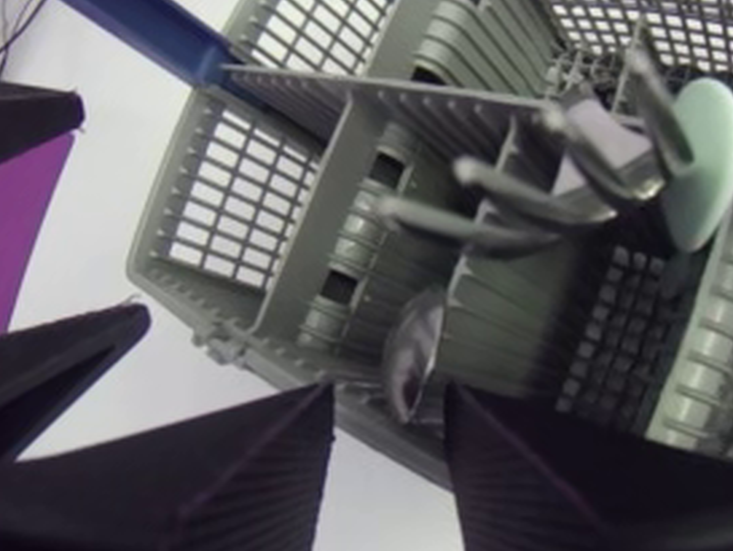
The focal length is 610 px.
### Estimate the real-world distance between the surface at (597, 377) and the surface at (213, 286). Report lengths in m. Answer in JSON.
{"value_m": 0.139}

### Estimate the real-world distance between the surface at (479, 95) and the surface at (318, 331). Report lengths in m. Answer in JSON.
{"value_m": 0.081}

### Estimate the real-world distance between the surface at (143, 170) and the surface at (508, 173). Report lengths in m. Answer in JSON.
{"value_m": 0.358}

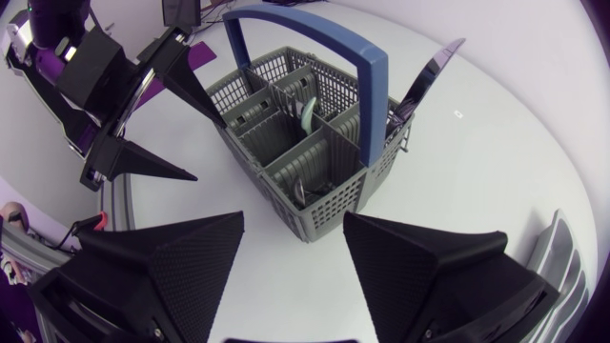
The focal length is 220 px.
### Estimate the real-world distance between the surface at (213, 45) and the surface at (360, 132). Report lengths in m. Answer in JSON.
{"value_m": 0.735}

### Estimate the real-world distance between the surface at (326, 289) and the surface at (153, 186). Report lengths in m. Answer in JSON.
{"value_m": 0.340}

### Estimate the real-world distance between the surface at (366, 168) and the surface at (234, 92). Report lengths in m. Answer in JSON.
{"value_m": 0.223}

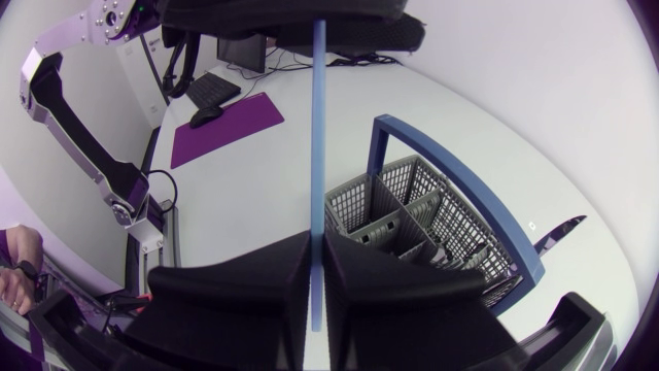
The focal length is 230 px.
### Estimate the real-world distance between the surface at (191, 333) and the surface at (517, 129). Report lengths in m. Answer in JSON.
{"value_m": 0.783}

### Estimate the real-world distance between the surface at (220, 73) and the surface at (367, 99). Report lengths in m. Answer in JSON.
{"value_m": 0.837}

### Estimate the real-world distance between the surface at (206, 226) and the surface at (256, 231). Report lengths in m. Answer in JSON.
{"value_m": 0.111}

